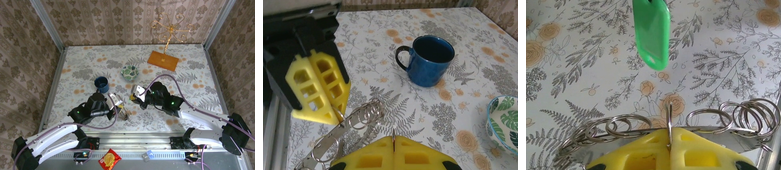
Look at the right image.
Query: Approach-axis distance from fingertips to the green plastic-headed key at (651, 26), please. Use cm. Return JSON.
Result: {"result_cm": 2.4}
